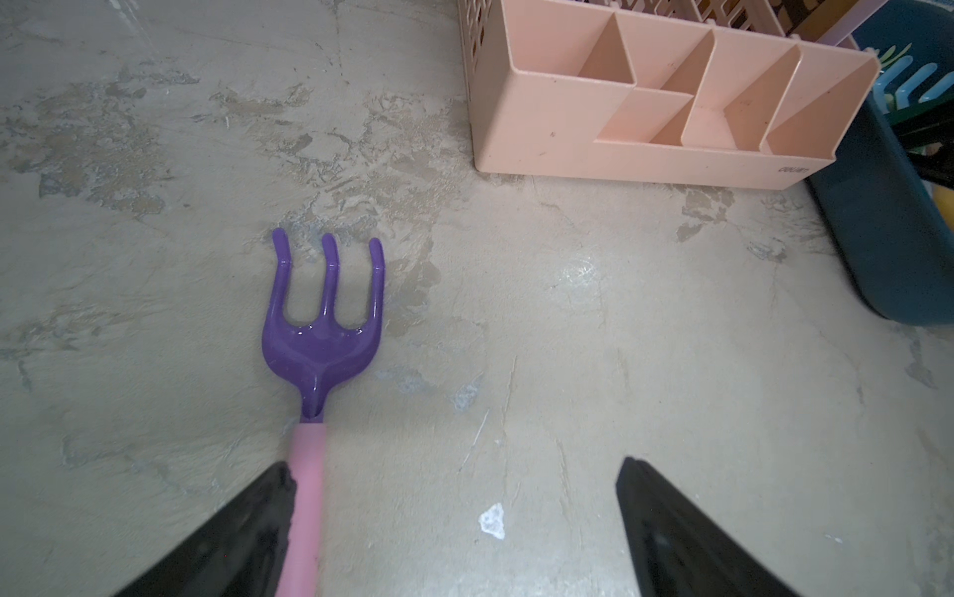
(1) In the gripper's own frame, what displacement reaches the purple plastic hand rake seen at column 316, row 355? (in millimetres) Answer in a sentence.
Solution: It's 90 mm left, 37 mm down and 103 mm forward in the gripper's frame.
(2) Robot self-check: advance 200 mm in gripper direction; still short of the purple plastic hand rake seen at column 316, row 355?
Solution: No.
